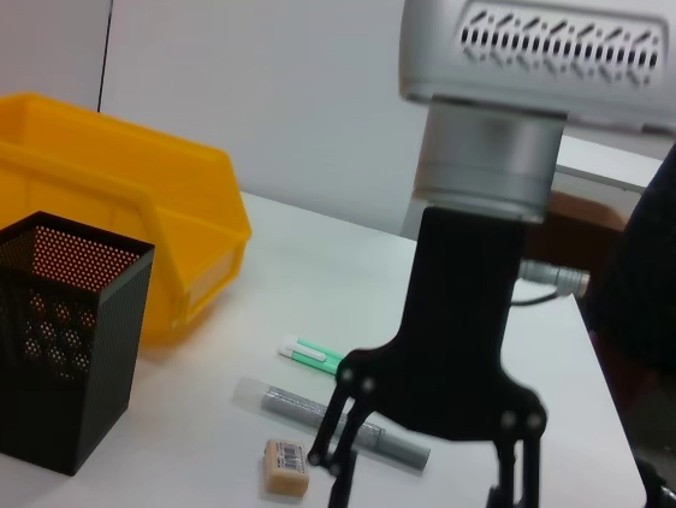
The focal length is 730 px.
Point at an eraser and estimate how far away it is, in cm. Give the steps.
Position in the image: (286, 466)
Endpoints: (285, 441), (285, 496)
Apparent size = 496 - 441 = 55 px
Real size ≈ 3.1 cm
Distance = focal length × real size / apparent size = 730 × 3.1 / 55 = 41.1 cm
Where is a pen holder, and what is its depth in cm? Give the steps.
Position in the image: (47, 335)
Endpoints: (23, 460), (64, 219)
Apparent size = √((64 - 23)² + (460 - 219)²) = 244 px
Real size ≈ 13.0 cm
Distance = focal length × real size / apparent size = 730 × 13.0 / 244 = 38.9 cm
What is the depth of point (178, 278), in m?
0.47
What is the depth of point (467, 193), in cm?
26.6
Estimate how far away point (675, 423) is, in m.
1.83
